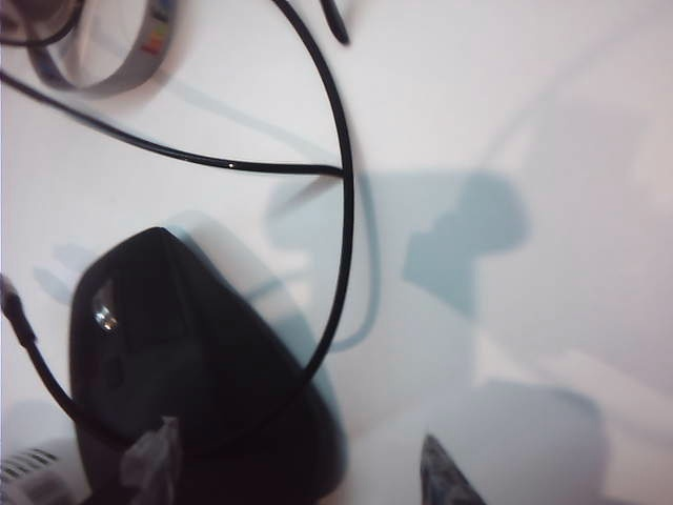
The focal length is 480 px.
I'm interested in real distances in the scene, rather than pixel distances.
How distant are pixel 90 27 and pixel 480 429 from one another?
212 mm

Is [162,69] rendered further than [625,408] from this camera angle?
Yes

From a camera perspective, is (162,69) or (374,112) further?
(162,69)

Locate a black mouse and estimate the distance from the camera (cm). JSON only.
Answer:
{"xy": [184, 384], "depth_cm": 15.0}

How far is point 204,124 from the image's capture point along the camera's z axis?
0.183 m

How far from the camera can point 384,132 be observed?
155 mm

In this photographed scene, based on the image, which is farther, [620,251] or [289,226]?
[289,226]

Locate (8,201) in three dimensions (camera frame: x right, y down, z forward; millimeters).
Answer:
(-163, -24, 234)

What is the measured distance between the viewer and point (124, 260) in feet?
0.573

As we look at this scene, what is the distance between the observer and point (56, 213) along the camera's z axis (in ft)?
0.725

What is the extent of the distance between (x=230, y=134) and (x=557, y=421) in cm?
14.5

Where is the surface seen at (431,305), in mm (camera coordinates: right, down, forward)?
(28, 17, 153)

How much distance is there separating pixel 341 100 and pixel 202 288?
0.260 feet

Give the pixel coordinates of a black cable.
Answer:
(345,210)

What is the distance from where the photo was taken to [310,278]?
17.0 cm

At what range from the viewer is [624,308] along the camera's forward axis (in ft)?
0.429

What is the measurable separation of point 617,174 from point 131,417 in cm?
16.3

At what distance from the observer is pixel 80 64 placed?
0.195 meters

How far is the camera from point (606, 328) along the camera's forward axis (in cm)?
13.3
